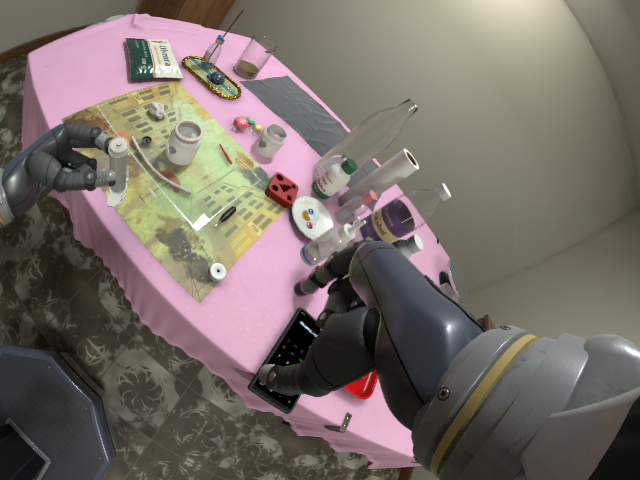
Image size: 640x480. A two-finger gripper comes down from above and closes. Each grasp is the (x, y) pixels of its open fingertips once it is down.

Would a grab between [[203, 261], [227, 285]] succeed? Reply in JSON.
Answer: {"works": true}

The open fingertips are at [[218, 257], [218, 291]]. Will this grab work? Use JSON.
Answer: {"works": true}

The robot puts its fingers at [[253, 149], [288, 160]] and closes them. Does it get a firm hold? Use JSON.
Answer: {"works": false, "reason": "misses"}

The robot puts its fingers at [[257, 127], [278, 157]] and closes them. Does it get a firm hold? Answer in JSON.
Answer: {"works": true}

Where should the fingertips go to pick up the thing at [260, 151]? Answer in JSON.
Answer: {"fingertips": [[252, 138], [286, 150]]}

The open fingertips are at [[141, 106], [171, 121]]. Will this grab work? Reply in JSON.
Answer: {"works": true}

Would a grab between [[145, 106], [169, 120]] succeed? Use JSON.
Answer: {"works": true}

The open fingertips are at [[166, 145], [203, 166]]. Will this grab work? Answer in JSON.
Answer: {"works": false, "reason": "slips"}

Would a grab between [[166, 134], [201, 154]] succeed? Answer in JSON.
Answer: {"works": true}

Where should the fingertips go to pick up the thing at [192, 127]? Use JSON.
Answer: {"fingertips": [[164, 135], [204, 149]]}

